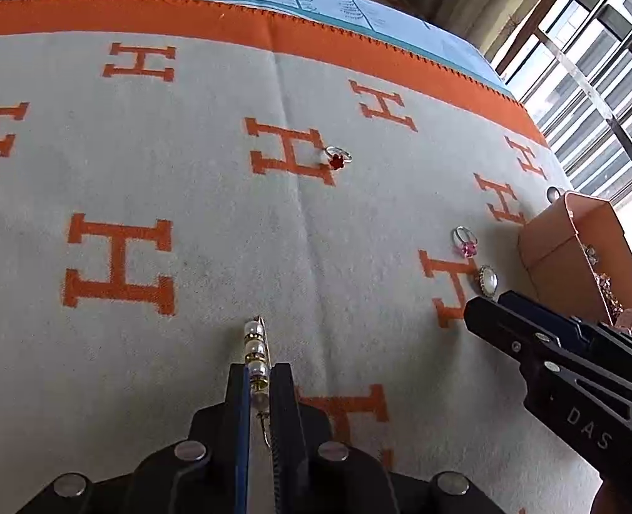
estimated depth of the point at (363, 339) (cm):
17
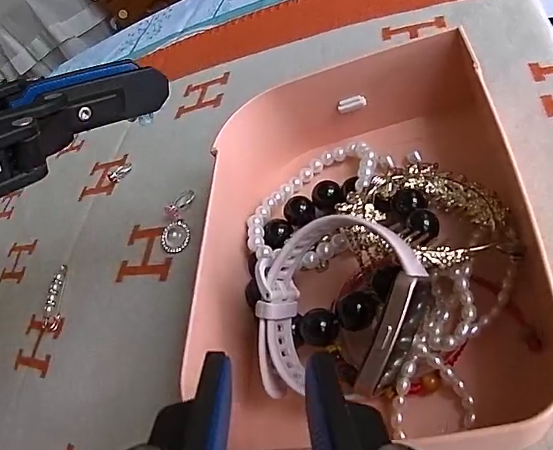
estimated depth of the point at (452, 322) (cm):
16
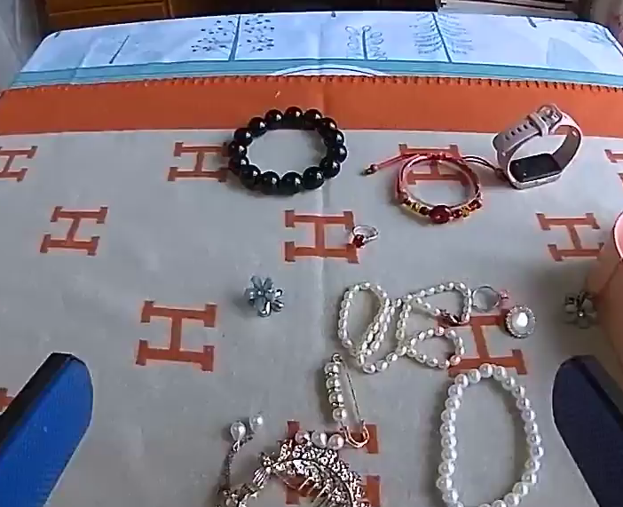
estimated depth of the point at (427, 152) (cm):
40
